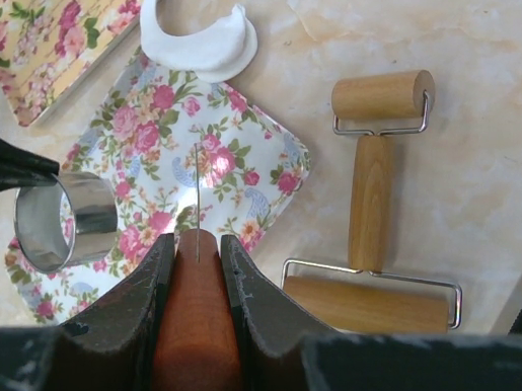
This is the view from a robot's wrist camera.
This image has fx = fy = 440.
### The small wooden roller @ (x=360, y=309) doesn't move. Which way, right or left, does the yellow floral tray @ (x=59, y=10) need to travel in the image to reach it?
right

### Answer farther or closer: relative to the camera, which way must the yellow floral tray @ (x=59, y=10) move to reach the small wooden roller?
closer

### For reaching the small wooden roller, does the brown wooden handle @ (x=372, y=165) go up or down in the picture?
down

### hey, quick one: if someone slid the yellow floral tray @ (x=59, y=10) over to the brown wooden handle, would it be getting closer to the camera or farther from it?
closer

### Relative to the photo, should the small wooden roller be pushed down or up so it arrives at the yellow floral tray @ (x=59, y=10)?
up

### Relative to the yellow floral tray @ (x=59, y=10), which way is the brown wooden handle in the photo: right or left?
right

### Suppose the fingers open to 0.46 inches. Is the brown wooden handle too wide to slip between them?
yep

